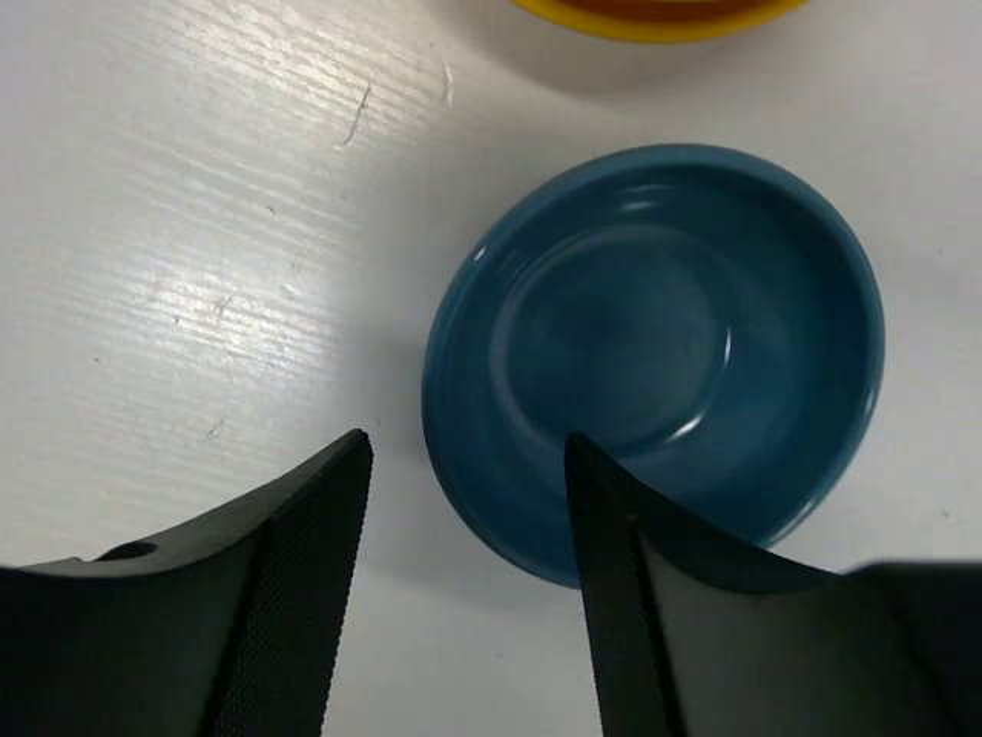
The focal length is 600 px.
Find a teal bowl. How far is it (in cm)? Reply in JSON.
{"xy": [660, 338], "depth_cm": 17.9}
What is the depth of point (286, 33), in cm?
14.8
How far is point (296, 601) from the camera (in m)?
0.096
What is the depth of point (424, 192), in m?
0.164
